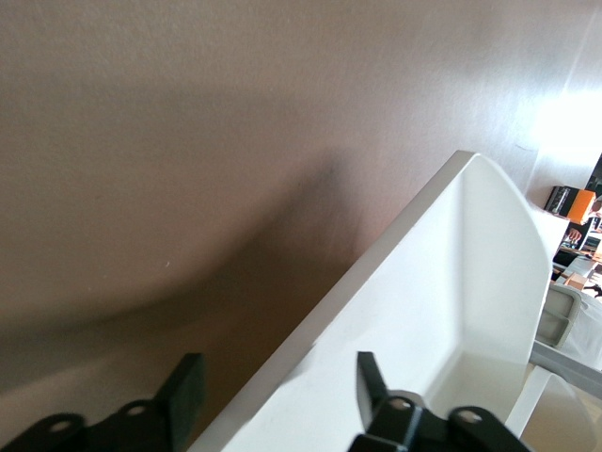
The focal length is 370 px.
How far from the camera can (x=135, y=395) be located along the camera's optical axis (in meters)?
0.203

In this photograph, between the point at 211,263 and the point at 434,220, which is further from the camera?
the point at 434,220

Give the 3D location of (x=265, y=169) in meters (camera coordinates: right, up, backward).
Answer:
(-0.022, 0.035, -0.210)

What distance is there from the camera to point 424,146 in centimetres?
33.0

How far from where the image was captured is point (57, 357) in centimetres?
16.4

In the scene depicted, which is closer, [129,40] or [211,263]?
[129,40]

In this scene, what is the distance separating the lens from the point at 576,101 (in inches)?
26.94

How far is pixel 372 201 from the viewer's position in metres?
0.302

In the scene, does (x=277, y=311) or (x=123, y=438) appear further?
(x=277, y=311)

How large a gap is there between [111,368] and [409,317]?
0.191 m

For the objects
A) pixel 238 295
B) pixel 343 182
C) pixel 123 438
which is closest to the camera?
pixel 123 438

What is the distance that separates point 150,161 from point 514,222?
23.3 cm

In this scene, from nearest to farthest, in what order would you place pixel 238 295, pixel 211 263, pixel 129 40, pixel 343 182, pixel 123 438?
pixel 123 438 < pixel 129 40 < pixel 211 263 < pixel 238 295 < pixel 343 182

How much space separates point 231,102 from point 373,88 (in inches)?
4.57

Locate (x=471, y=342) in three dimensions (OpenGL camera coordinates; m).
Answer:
(0.163, -0.109, -0.351)

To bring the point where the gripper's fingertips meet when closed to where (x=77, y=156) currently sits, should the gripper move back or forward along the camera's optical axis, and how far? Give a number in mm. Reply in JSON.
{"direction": "back", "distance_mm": 23}

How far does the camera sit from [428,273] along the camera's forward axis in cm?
26.1

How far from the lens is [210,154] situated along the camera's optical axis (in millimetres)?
182

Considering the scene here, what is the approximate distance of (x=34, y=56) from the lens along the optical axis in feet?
0.399

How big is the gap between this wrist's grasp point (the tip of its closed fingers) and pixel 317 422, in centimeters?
6.6

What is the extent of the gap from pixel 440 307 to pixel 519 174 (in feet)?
1.306

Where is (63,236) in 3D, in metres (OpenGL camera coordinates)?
(-0.098, -0.003, -0.148)

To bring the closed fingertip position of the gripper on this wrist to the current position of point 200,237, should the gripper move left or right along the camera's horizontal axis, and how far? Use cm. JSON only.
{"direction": "left", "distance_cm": 4.5}

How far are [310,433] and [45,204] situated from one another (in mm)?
175

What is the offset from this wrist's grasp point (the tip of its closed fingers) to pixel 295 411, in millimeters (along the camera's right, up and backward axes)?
(6, -31, -23)

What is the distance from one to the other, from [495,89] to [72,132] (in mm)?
411

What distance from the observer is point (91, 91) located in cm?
13.6
